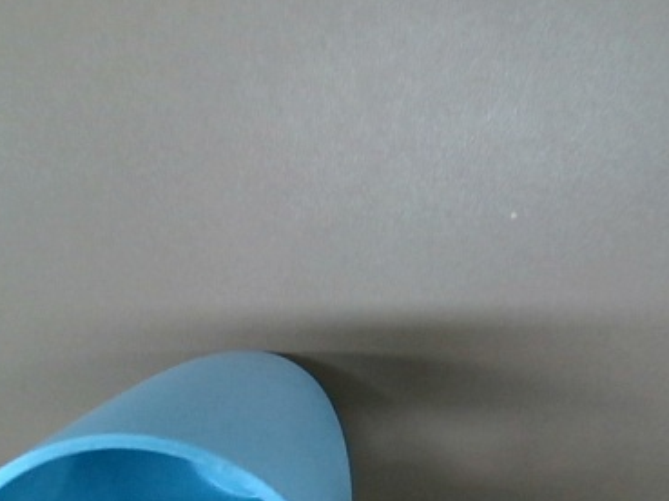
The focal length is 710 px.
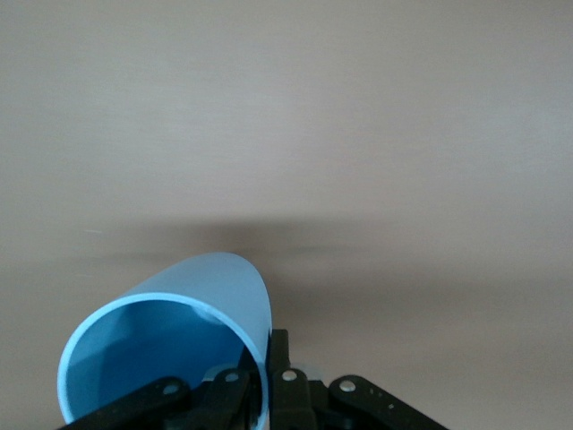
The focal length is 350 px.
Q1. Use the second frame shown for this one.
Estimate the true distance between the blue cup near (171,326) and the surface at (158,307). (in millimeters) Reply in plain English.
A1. Straight line: 15 mm.

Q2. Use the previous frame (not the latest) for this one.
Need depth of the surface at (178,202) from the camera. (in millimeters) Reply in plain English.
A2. Somewhere near 234 mm.

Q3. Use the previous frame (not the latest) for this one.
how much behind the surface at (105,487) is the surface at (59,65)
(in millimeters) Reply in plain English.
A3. Around 35 mm, I think.

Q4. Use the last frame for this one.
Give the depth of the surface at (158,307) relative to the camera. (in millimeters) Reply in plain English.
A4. Around 210 mm.

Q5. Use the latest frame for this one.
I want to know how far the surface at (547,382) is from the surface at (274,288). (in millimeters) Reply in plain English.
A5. Straight line: 297 mm.

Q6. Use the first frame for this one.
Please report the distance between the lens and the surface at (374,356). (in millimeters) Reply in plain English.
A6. Its depth is about 228 mm.

